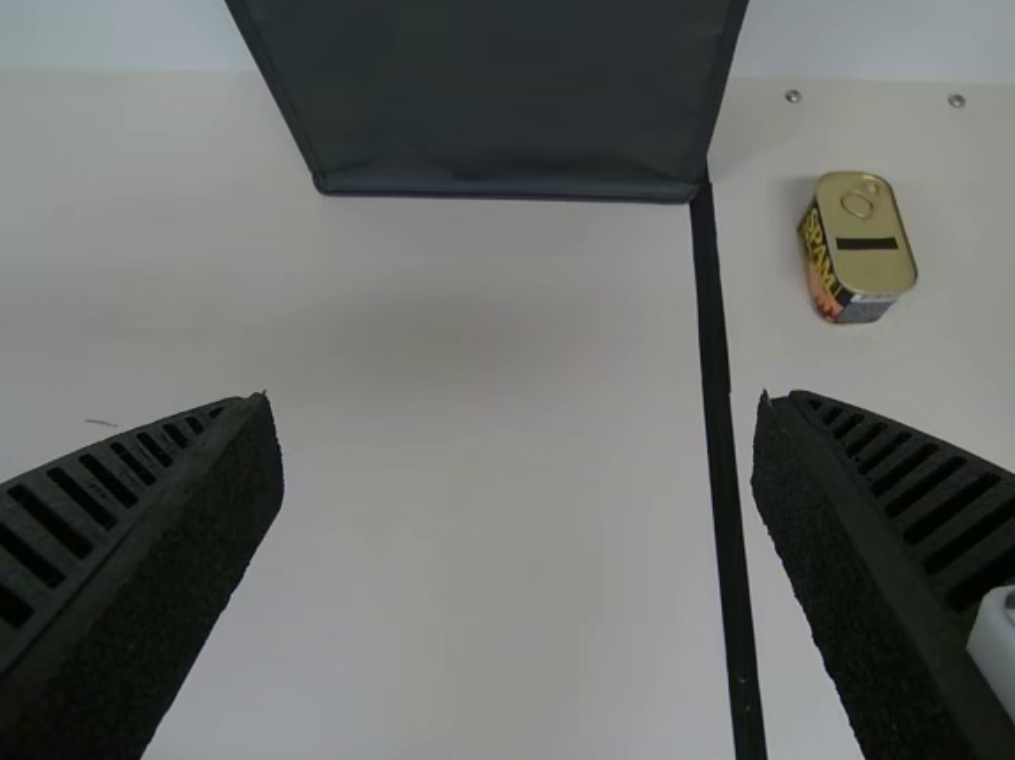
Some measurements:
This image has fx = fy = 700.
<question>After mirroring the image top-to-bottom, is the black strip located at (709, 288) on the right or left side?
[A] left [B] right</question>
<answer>[B] right</answer>
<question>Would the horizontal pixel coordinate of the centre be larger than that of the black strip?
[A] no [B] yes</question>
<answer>[A] no</answer>
